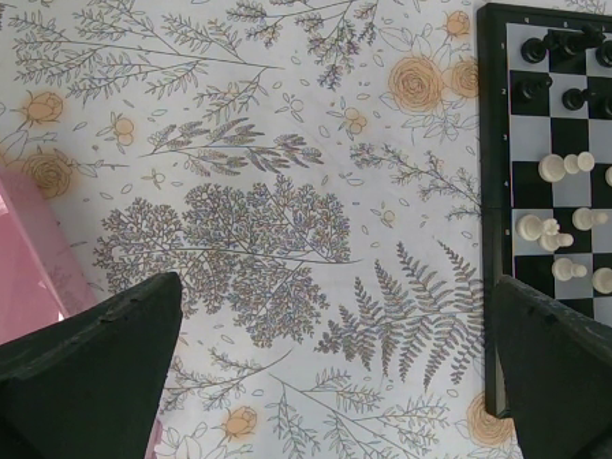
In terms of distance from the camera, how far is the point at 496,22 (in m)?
0.355

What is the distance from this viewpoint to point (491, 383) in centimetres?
36.0

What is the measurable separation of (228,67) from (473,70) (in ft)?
0.558

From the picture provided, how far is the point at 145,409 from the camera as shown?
0.416ft

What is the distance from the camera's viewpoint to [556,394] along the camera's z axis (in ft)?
0.331

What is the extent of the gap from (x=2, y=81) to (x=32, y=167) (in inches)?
2.04

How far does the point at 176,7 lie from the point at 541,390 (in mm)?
308

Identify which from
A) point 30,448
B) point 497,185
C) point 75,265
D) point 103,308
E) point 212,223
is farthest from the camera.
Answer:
point 497,185

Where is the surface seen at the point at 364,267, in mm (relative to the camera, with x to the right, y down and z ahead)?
(39, 25, 350)

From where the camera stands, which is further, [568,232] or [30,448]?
[568,232]

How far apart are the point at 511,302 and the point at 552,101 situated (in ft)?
0.932

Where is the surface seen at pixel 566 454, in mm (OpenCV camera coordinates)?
(48, 42, 96)

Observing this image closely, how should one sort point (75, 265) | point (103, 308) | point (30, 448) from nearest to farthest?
point (30, 448) → point (103, 308) → point (75, 265)

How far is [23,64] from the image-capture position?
313 mm

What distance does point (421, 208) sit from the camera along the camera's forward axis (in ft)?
1.175

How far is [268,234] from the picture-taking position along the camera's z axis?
0.338 metres

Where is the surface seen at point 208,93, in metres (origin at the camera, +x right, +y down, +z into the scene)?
(-0.060, -0.084, 0.333)

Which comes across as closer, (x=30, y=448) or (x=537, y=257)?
(x=30, y=448)

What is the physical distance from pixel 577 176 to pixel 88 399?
0.357 meters

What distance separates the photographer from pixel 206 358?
330 mm

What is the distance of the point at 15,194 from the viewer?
0.843 feet

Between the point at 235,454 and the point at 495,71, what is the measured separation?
0.302 metres

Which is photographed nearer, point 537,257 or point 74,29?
point 74,29
